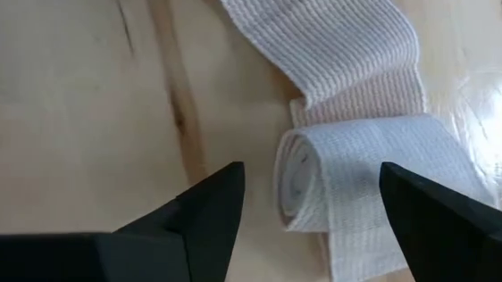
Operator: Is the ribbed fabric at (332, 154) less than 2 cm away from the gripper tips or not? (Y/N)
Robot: Y.
